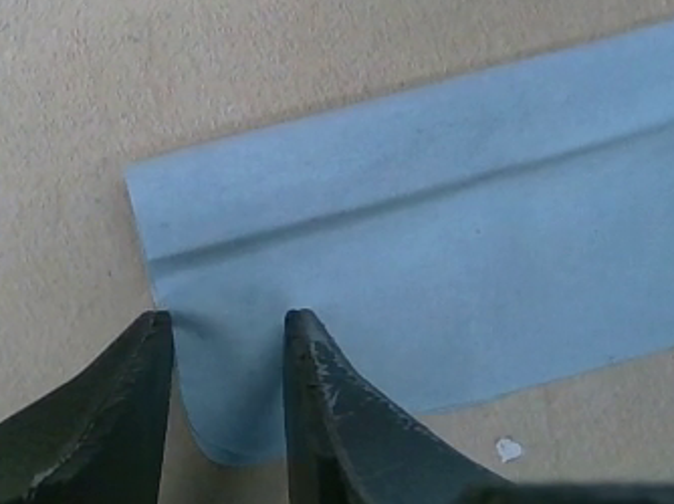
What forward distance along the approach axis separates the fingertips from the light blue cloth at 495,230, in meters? 0.020 m
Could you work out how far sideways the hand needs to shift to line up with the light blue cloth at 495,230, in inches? Right: 2.1 in
